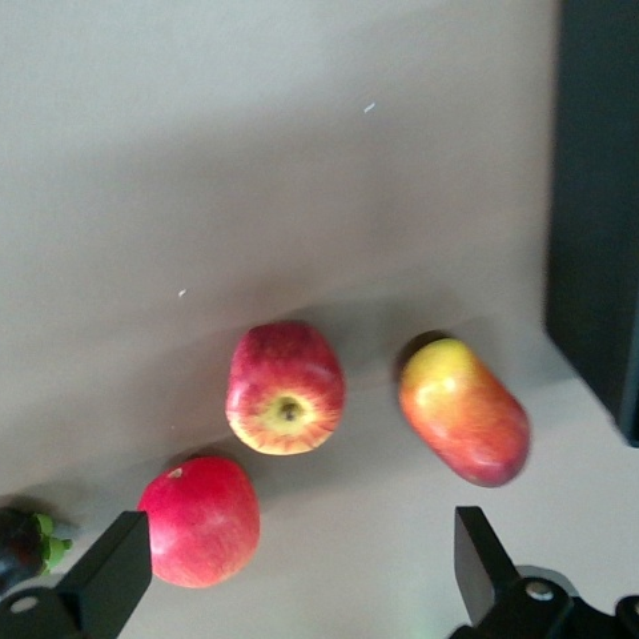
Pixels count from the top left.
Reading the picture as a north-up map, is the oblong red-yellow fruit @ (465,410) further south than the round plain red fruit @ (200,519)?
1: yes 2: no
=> 2
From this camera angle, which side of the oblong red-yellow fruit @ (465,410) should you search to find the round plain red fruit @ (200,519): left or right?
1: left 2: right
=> 1
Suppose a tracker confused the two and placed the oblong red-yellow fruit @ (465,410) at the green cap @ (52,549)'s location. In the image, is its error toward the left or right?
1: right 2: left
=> 2
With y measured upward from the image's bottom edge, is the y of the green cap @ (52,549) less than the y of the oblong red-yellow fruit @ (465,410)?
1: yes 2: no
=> 1
